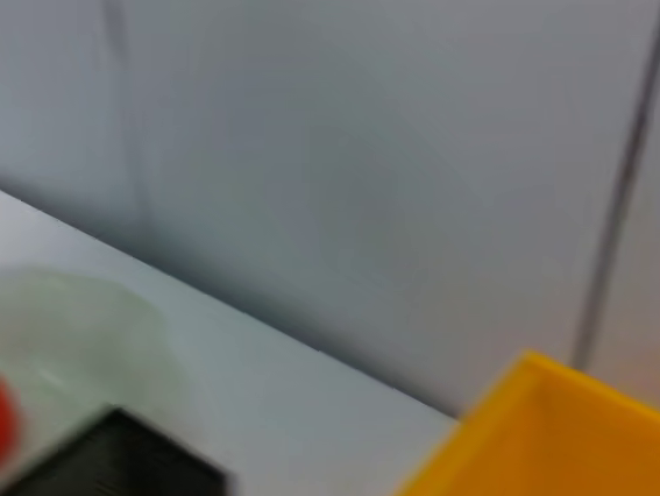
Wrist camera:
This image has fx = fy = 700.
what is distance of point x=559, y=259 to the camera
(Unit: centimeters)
Roughly 40.8 centimeters.
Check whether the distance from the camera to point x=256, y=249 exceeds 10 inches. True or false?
True.
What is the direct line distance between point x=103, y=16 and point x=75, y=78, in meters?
Roughly 0.080 meters.
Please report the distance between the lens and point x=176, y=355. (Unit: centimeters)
Roughly 53.1 centimeters.
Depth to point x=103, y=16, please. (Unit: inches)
Roughly 22.2 inches.
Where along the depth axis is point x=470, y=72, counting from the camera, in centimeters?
Roughly 39.3 centimeters.
